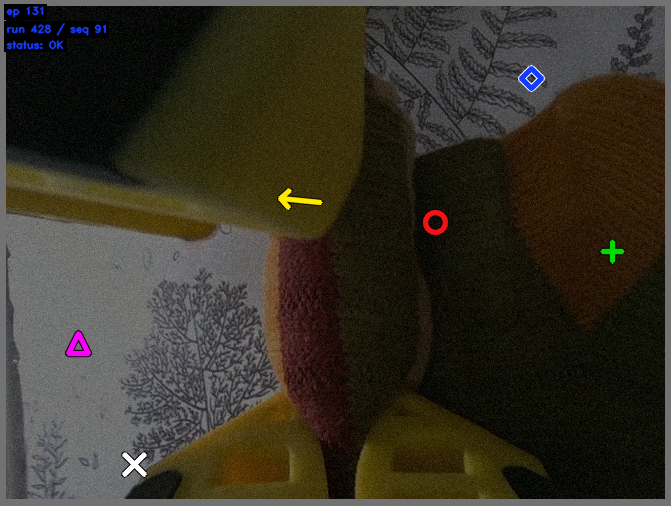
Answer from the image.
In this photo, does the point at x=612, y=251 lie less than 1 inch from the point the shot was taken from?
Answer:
no
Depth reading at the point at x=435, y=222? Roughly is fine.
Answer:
4 inches.
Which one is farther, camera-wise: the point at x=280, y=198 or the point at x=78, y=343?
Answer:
It would be the point at x=78, y=343.
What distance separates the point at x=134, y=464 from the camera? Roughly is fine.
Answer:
6 inches from the camera.
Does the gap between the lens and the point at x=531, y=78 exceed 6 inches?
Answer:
no
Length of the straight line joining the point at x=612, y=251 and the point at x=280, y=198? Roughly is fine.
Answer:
Approximately 3 inches.
